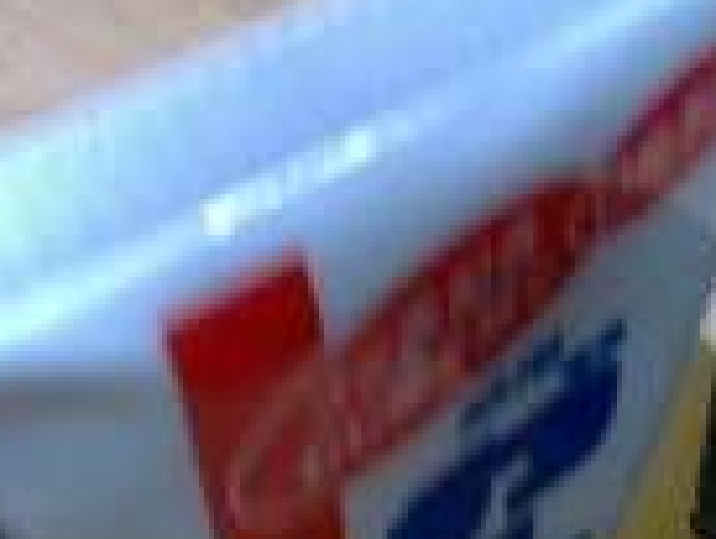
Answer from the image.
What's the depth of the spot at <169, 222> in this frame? The spot at <169, 222> sits about 0.048 m away.
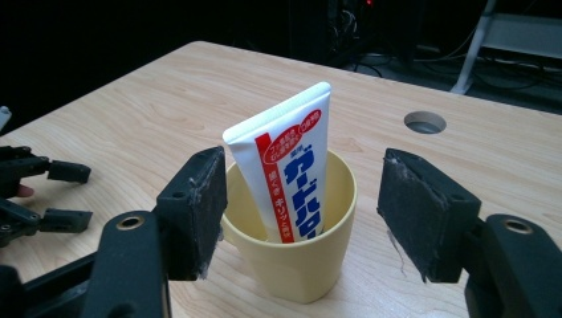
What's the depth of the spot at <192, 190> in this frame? The spot at <192, 190> sits about 0.073 m away.
